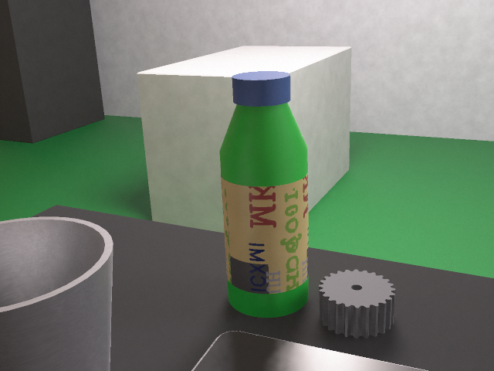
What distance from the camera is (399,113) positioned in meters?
2.978

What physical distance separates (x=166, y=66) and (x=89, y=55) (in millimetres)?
1741

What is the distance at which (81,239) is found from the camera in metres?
0.234

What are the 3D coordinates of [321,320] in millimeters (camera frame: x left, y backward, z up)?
(-40, -304, -73)

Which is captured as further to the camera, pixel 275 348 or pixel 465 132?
pixel 465 132

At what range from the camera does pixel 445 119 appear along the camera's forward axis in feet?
9.479

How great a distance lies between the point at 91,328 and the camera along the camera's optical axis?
0.198 m

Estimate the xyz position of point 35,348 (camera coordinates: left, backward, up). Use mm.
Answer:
(69, -181, -53)

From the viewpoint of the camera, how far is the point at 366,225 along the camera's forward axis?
1924 mm

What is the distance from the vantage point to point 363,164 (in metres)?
2.561

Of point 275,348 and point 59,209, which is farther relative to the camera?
point 59,209

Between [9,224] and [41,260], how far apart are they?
0.067 feet

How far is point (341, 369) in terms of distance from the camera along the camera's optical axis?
0.828 feet

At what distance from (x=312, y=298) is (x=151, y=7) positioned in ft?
10.926

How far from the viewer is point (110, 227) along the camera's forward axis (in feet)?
1.427

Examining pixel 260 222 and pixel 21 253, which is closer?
pixel 21 253

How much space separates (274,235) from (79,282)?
0.418 ft
